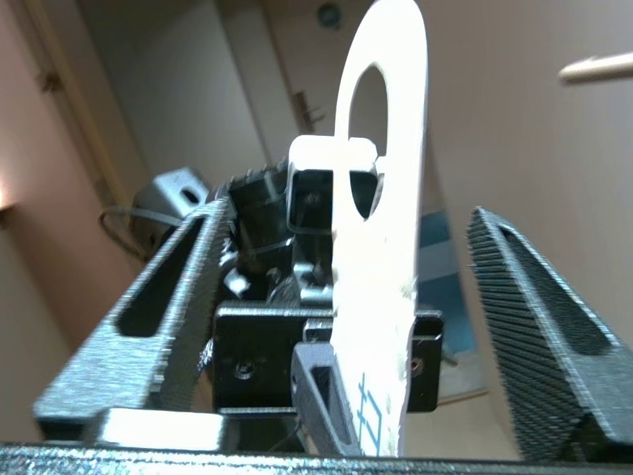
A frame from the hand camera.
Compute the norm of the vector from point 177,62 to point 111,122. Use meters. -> The real-world distance between point 177,62 and point 111,122 is approximately 2.223 m.
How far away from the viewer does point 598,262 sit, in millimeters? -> The distance from the camera to point 598,262 is 507 mm.
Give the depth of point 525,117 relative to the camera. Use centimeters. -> The z-distance from the camera to point 525,117 is 57.4 cm.
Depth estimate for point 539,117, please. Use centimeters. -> From the viewpoint of this photo, point 539,117 is 54.3 cm away.
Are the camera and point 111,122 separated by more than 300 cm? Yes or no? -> no
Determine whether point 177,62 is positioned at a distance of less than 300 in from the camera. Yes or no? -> yes
